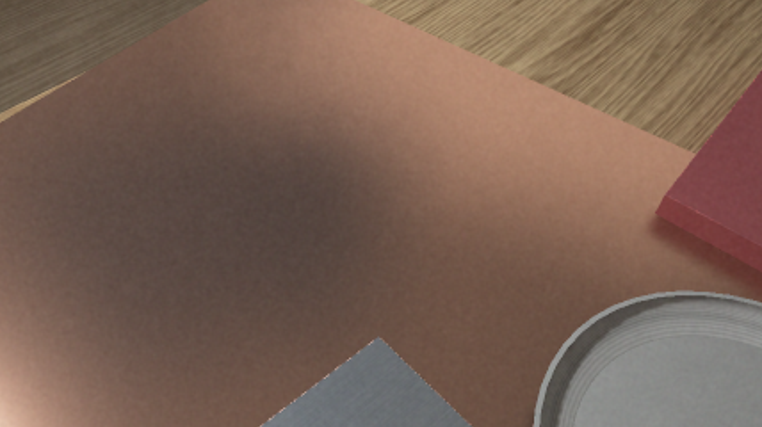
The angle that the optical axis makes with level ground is 48 degrees.
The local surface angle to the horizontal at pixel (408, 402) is 0 degrees.
